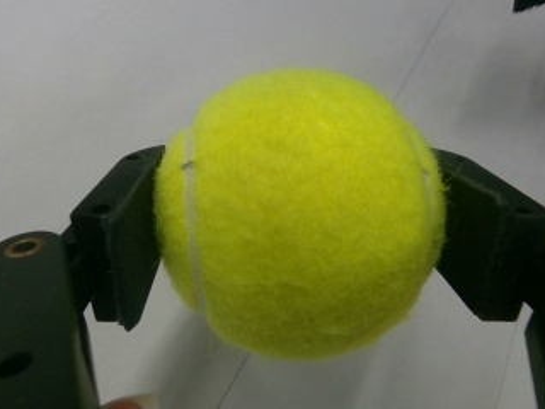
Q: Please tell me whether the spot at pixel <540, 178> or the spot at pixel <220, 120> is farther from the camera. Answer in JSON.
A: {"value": "spot at pixel <540, 178>"}
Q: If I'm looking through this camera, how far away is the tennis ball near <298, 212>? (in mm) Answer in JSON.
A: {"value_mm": 55}
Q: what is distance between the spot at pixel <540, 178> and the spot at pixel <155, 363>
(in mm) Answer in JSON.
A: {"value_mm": 210}
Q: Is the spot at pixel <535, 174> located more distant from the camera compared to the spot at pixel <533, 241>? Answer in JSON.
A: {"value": true}
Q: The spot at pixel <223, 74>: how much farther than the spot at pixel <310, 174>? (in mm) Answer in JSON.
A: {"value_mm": 143}
